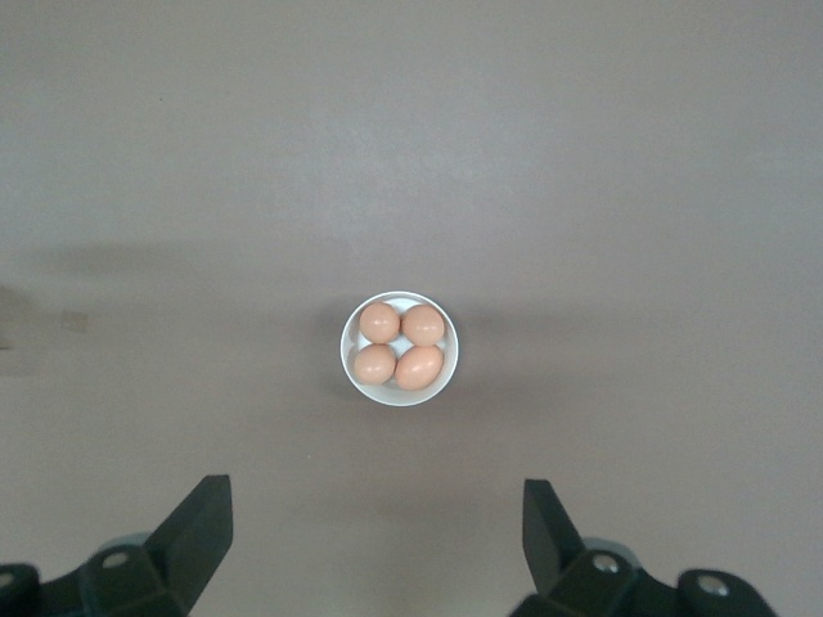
If the bowl located at column 387, row 392 were used as a stand-in for the size of the top egg located at column 425, row 328, would that underestimate or overestimate the size of the top egg located at column 425, row 328? overestimate
A tally swapped the sizes of the two items. Which item, the top egg located at column 425, row 328 or the bowl located at column 387, row 392, did it record as the large one? the top egg
